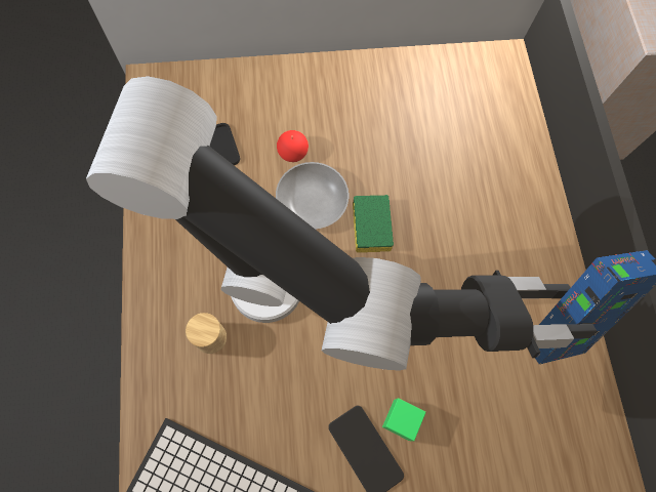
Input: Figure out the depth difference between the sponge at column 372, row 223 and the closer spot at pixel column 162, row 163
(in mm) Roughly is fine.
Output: The gap is 520 millimetres.
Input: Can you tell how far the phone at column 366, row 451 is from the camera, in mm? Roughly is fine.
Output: It's about 935 millimetres away.
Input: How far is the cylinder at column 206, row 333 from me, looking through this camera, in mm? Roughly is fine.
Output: I'd estimate 918 millimetres.
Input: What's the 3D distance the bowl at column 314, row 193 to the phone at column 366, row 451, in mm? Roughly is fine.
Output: Just about 490 millimetres.
